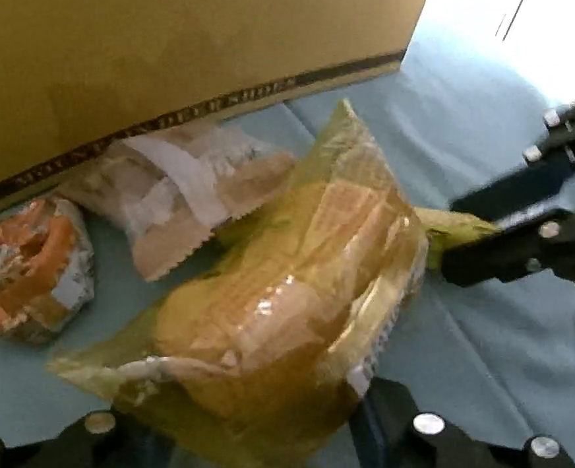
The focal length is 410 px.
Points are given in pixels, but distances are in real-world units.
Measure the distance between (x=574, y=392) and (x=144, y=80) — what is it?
0.22m

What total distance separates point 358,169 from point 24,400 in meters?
0.13

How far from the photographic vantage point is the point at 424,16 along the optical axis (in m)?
0.29

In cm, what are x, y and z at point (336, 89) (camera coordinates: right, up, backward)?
(2.7, 7.8, -21.0)

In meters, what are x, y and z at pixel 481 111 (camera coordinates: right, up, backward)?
(0.121, 0.076, -0.225)

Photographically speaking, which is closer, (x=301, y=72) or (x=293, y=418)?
(x=293, y=418)

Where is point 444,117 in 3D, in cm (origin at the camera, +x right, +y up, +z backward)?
(9.0, 6.6, -21.4)

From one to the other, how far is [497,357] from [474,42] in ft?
0.85

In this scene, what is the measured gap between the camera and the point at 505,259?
12.4 centimetres

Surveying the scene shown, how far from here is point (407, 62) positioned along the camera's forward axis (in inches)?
9.49

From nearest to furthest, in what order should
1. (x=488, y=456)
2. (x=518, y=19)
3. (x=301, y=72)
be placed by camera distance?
(x=488, y=456) → (x=301, y=72) → (x=518, y=19)

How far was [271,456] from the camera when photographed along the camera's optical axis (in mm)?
86

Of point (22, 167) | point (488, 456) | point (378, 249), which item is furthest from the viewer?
point (22, 167)

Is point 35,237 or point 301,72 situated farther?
point 301,72

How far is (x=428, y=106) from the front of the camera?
218 millimetres

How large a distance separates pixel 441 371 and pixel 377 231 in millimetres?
70

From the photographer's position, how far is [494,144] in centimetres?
21.0

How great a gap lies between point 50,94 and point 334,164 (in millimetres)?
99

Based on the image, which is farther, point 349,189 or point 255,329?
point 349,189

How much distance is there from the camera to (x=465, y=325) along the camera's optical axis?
0.14 metres

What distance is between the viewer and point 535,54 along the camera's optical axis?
86.4 centimetres

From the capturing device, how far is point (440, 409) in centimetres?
12.6

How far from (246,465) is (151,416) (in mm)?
29
